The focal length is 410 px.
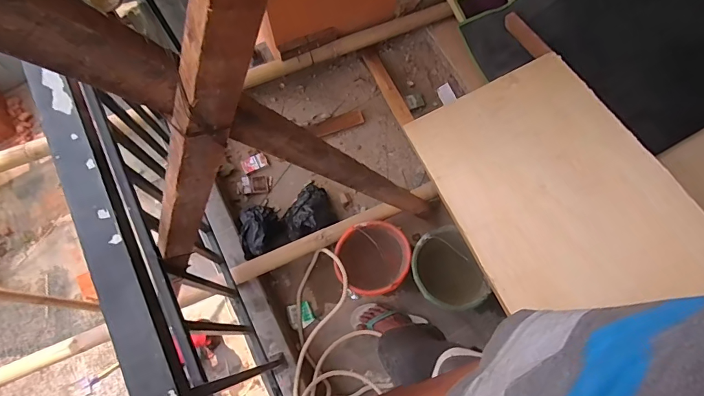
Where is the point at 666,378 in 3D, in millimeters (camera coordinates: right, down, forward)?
(107, 61, 140)

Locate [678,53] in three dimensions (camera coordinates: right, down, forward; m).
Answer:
(1.231, -0.545, 1.554)

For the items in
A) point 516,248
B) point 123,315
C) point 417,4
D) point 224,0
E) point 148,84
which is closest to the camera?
point 224,0

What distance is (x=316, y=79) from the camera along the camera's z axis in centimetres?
160.4

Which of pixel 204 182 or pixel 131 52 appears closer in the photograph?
pixel 131 52

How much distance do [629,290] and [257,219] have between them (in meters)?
1.07

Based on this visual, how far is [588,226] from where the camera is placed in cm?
117.2

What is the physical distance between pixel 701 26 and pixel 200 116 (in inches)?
73.70

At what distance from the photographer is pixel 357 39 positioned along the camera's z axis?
1496 millimetres

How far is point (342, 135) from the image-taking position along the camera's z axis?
1.57 metres

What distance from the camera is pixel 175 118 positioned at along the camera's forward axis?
0.46m

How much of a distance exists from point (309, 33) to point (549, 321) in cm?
133.6

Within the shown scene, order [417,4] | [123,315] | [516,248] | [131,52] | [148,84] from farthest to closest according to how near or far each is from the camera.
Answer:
[417,4], [516,248], [123,315], [148,84], [131,52]

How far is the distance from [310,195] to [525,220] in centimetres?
68.9

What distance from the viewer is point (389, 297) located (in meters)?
1.43

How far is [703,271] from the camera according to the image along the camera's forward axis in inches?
40.55

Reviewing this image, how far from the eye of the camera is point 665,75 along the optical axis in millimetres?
1588

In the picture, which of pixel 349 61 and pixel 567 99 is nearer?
pixel 567 99

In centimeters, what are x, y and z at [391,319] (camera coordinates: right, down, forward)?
(12.9, 40.0, 135.9)

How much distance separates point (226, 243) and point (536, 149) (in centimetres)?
103.3

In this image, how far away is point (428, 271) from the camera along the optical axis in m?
1.29

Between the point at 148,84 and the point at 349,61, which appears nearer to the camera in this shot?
the point at 148,84

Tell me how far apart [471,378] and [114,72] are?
38.8 cm
